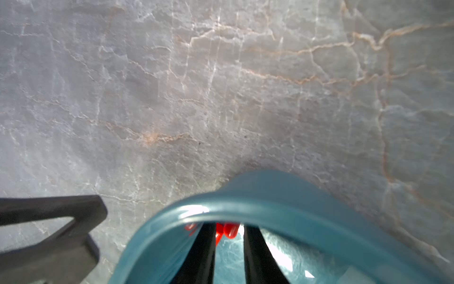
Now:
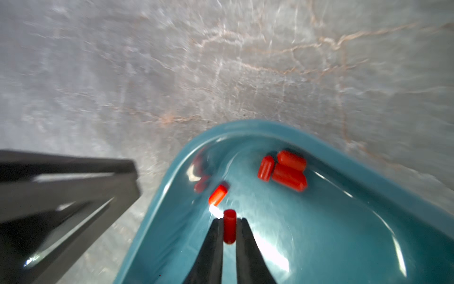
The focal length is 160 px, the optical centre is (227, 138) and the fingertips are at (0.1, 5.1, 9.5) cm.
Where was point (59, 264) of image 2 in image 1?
out of view
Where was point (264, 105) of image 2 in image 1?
[271, 125]
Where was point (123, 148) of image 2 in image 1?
[101, 168]
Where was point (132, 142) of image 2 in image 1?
[110, 162]
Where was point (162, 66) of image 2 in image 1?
[142, 70]
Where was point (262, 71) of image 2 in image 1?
[269, 79]
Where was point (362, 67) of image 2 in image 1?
[416, 76]
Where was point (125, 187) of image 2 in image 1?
[69, 258]
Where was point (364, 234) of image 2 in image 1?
out of view
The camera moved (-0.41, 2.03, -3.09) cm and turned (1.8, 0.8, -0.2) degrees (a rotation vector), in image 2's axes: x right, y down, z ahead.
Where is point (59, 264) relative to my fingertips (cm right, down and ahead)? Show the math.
In image 1: out of view, so can't triangulate
Estimated depth ≈ 7.9 cm
Right of the camera ≈ -8.4 cm
Down from the camera ≈ 5.8 cm
Offset = (right, down, depth) - fingertips = (-8.4, 5.8, 7.9) - (0.1, 5.1, 9.5) = (-8.5, 0.7, -1.6) cm
Is that point where the fingertips would close? no
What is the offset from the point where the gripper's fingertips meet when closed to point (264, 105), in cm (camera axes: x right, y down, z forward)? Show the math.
In image 1: (271, 125)
Lens distortion: small
Corrected for the turn = (271, 125) rotated by (-1.8, -0.8, 0.2) degrees = (269, 130)
Disparity in y = 130 - 105 = 25 px
Pixels from centre = 130 - 138 = -8 px
Depth = (focal length * move down - pixels from centre * move ahead) / disparity = (160 * 2.03 - (-8) * (-3.09)) / 25 = (324.8 - 24.72) / 25 = 300.08 / 25 = 12.0 cm
Right of the camera ≈ 2.8 cm
Down from the camera ≈ -2.3 cm
Offset = (right, down, depth) - fingertips = (2.8, -2.3, 12.0) - (0.1, 5.1, 9.5) = (2.7, -7.4, 2.5) cm
Is that point where the fingertips would close? no
